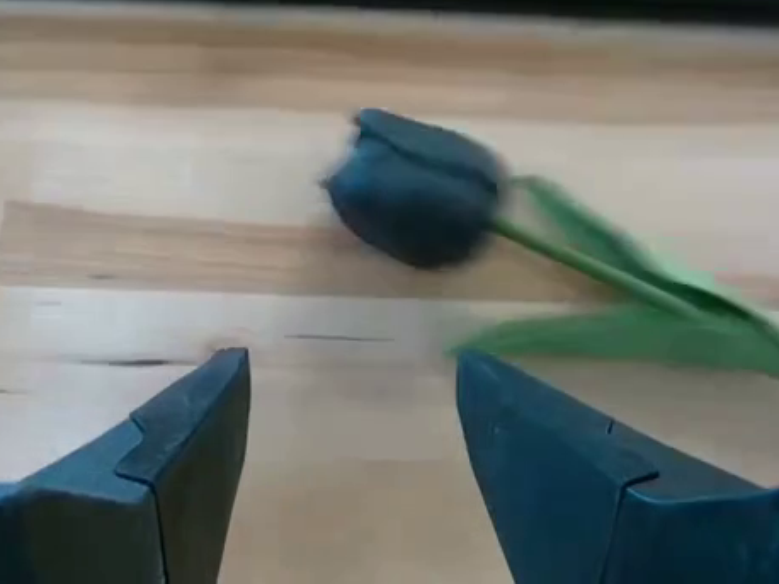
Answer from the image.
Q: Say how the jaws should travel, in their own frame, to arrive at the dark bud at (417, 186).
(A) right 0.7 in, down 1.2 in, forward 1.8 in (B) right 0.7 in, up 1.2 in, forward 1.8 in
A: (B)
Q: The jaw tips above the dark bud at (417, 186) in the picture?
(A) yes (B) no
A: (B)
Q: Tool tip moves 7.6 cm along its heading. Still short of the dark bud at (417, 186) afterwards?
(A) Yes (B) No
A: (B)
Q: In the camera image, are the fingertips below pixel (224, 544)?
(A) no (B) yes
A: (A)
